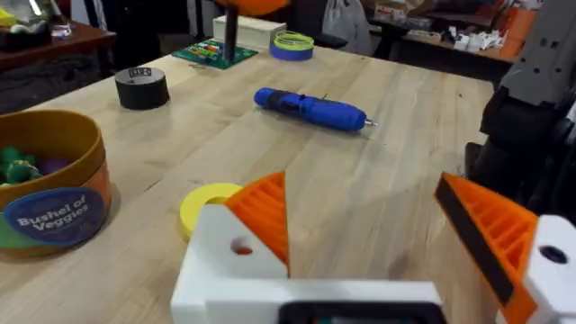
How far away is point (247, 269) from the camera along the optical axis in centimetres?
12.2

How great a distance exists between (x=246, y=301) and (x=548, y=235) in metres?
0.13

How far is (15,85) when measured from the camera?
8.309 ft

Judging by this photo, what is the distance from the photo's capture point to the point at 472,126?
63.2 cm

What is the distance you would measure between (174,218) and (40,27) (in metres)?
1.12

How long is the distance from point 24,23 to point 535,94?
4.904ft

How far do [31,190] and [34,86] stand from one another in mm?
2938

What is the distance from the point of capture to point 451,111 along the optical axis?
68.4cm

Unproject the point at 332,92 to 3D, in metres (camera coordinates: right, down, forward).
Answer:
(0.103, -0.159, 0.714)

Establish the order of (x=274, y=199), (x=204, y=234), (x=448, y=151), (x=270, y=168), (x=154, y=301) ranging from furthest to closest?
1. (x=448, y=151)
2. (x=270, y=168)
3. (x=154, y=301)
4. (x=274, y=199)
5. (x=204, y=234)

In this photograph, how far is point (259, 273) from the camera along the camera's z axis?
121mm

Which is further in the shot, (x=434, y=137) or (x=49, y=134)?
(x=434, y=137)

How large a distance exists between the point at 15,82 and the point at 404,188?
3.21 metres

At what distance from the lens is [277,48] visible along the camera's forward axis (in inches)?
33.53

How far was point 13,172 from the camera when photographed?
0.30m

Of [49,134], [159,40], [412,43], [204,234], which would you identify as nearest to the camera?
[204,234]

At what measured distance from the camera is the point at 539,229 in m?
0.14

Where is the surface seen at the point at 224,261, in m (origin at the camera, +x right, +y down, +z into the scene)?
(-0.023, 0.037, 0.125)

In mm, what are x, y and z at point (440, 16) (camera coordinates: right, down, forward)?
(814, -780, 1720)

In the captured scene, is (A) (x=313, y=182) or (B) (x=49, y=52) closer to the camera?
(A) (x=313, y=182)

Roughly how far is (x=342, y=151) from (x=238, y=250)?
1.331 feet

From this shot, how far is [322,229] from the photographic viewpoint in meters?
0.38
